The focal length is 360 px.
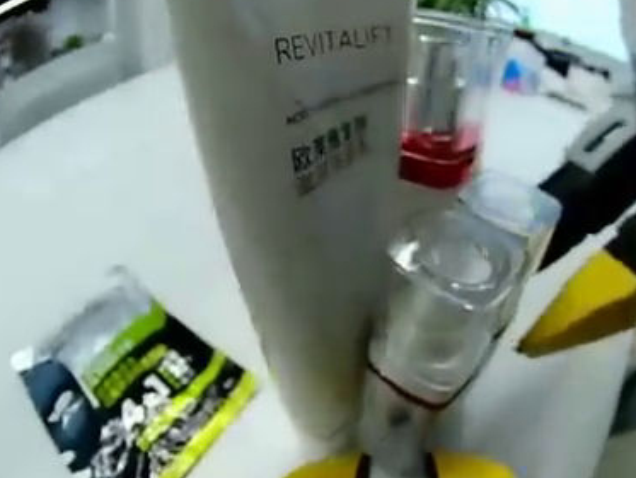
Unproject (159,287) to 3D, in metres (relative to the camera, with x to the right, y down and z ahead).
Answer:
(-0.112, 0.029, 0.234)

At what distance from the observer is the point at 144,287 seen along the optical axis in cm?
23.5

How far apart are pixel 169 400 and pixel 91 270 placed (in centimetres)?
15.0

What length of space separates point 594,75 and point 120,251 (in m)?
1.24

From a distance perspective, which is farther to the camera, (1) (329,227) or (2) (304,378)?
(2) (304,378)

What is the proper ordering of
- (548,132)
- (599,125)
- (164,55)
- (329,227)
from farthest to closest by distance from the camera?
(164,55), (548,132), (599,125), (329,227)

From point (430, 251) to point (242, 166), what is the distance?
0.141 feet

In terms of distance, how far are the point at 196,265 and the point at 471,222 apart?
211 millimetres

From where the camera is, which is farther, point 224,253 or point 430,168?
point 224,253

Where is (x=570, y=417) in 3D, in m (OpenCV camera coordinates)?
(0.135, 0.094, 0.143)

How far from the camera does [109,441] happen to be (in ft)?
0.49

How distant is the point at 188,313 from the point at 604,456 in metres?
0.27

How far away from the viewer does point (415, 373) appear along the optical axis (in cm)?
8.0

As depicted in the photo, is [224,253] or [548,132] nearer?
[224,253]

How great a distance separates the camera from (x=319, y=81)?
0.177ft

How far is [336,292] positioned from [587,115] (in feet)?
2.88

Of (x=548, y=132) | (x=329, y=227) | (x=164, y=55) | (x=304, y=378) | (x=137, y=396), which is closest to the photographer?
(x=329, y=227)

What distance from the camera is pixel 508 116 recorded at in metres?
0.53

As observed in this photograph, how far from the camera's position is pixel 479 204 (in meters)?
0.09

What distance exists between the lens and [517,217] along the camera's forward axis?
3.19 inches

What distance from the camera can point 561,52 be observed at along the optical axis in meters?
1.01

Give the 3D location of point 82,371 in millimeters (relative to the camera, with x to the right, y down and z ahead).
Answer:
(-152, 72, 181)

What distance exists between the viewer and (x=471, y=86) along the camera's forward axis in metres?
0.09
